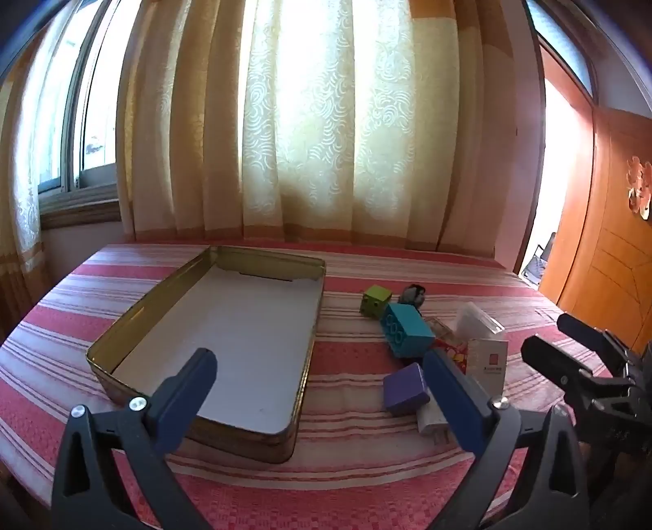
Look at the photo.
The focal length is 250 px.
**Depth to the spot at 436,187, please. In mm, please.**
about 553 mm

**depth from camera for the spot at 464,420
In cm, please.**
about 6.5 cm

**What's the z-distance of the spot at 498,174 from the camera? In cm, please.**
about 53.2 cm

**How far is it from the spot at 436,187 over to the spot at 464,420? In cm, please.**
about 61.5 cm

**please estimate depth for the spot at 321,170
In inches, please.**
about 19.6 in

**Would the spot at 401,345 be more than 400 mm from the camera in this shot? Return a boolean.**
false

